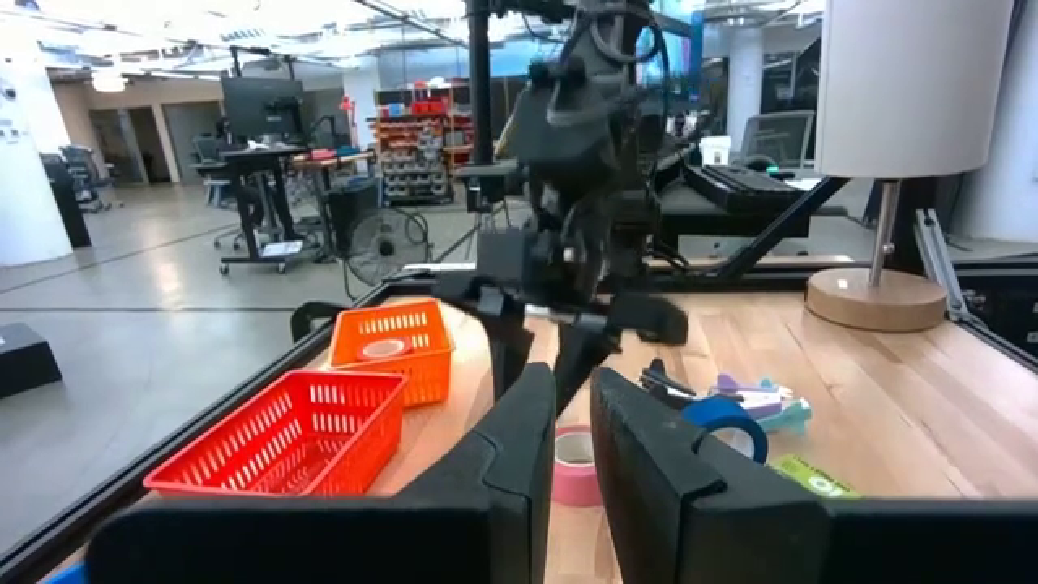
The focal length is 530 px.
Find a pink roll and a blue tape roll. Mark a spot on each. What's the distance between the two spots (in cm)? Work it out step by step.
Pink roll: pixel (574, 480), depth ≈ 38.5 cm
Blue tape roll: pixel (730, 414), depth ≈ 38.1 cm
Offset in the image plane ≈ 12.3 cm
Depth offset = 38.5 − 38.1 = 0.4 cm
Total distance = √(offset in the image plane² + depth offset²) = √(12.3² + 0.4²) = 12.3 cm
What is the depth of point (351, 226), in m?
3.727
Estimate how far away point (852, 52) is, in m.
0.583
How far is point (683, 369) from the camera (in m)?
0.589
